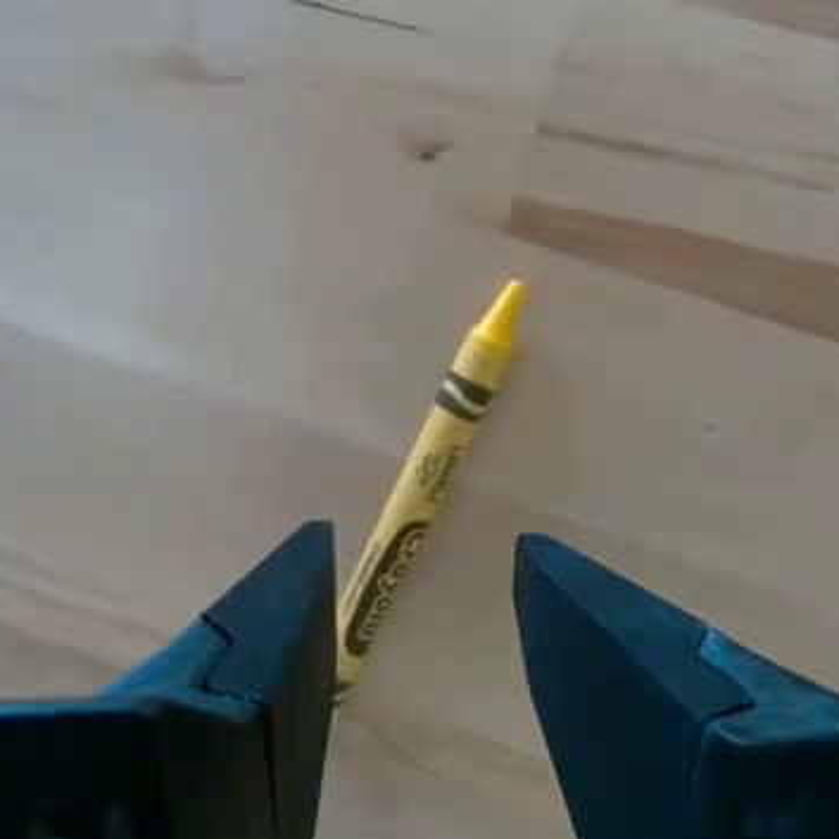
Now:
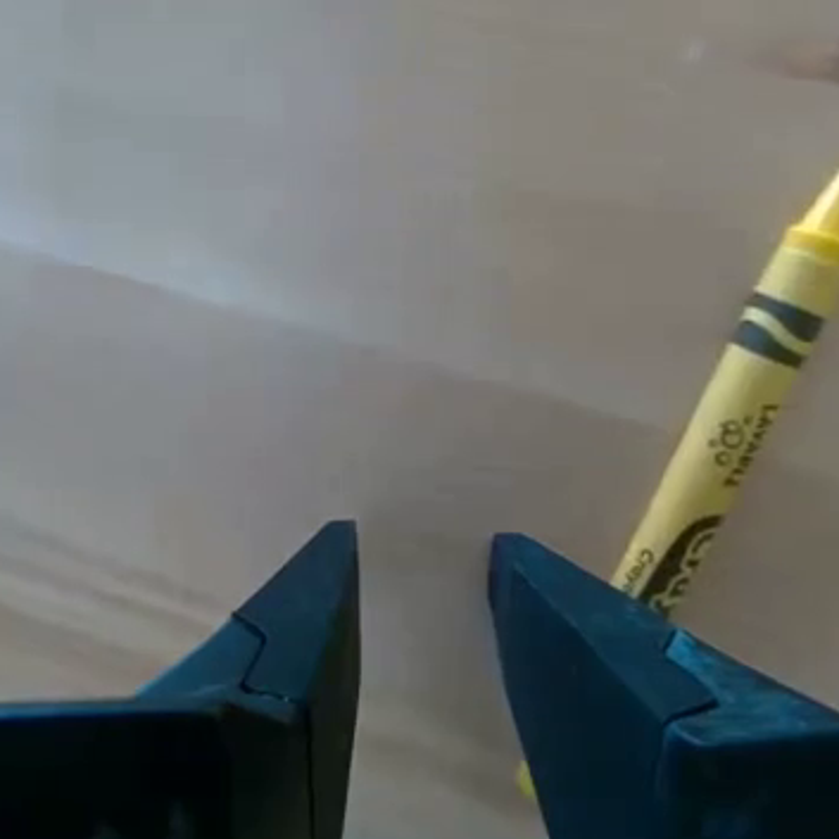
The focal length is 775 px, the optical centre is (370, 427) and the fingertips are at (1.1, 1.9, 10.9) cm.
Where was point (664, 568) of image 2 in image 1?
[387, 556]
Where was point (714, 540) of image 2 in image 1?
[422, 538]
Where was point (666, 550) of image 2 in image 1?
[388, 543]
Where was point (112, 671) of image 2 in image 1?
out of view
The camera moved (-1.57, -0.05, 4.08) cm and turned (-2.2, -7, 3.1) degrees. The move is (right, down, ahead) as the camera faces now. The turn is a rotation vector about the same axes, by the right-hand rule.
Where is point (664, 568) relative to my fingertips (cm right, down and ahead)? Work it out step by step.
Same point in image 1: (387, 556)
Lens distortion: small
Without the rotation = (387, 556) rotated by (2.2, 7, -3.1) degrees = (488, 523)
Disparity in x = 488 - 664 = -176 px
Pixels from centre = 488 - 370 = 118 px
Depth = (focal length * move right - pixels from centre * move ahead) / disparity = (775 * (-1.57) - 118 * 4.08) / (-176) = (-1216.75 - 481.44) / (-176) = -1698.19 / (-176) = 9.6 cm
Right of the camera = (x - centre x) * depth / focal length = (664 - 370) * 9.6 / 775 = 3.6 cm
Down from the camera = (y - centre y) * depth / focal length = (568 - 427) * 9.6 / 775 = 1.7 cm
Offset = (right, down, depth) - fingertips = (3.6, 1.7, 9.6) - (1.1, 1.9, 10.9) = (2.5, -0.2, -1.3) cm
Between the fingers? maybe
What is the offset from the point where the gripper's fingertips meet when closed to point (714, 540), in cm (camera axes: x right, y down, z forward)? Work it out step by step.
Same point in image 1: (422, 538)
Lens distortion: small
Without the rotation = (422, 538) rotated by (2.2, 7, -3.1) degrees = (523, 504)
Disparity in x = 523 - 714 = -191 px
Pixels from centre = 523 - 370 = 153 px
Depth = (focal length * move right - pixels from centre * move ahead) / disparity = (775 * (-1.57) - 153 * 4.08) / (-191) = (-1216.75 - 624.24) / (-191) = -1840.99 / (-191) = 9.6 cm
Right of the camera = (x - centre x) * depth / focal length = (714 - 370) * 9.6 / 775 = 4.3 cm
Down from the camera = (y - centre y) * depth / focal length = (540 - 427) * 9.6 / 775 = 1.4 cm
Offset = (right, down, depth) - fingertips = (4.3, 1.4, 9.6) - (1.1, 1.9, 10.9) = (3.2, -0.5, -1.3) cm
Between the fingers? maybe
